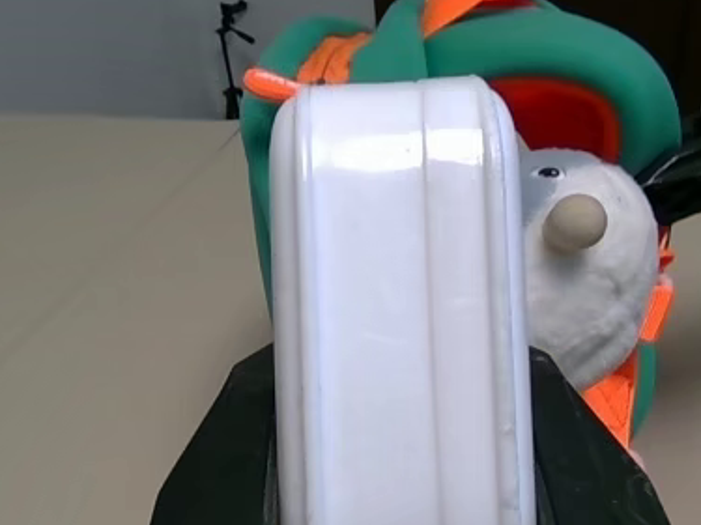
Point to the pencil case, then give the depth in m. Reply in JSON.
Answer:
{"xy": [406, 352], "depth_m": 0.083}

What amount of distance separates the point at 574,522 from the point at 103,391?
1.475ft

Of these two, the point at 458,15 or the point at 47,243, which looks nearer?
the point at 458,15

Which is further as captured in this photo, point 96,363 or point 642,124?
point 96,363

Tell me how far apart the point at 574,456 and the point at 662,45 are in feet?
7.932

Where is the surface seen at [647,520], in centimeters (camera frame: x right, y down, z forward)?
(3.2, 2.7, 7.6)

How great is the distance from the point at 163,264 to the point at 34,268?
0.114 metres

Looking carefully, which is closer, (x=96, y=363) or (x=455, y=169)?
(x=455, y=169)

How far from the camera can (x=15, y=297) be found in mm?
582

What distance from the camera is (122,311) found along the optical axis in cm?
55.7

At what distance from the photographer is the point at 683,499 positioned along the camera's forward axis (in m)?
0.384

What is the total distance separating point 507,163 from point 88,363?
46.9 cm

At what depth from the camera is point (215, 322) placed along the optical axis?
535mm

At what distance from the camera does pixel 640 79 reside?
0.260 meters

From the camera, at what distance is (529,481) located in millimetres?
81

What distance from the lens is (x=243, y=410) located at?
9.6 centimetres

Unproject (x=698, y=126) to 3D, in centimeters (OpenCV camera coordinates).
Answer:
(14.2, -5.5, 30.8)

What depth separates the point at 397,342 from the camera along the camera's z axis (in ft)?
0.272
